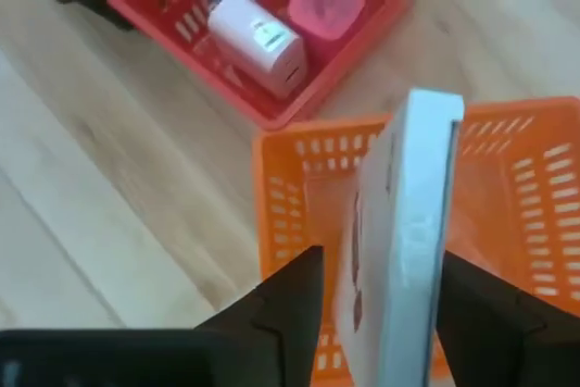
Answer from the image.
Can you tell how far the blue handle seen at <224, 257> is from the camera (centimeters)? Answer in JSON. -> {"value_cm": null}
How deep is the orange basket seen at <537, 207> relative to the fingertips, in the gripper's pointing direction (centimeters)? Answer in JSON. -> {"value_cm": 8.2}
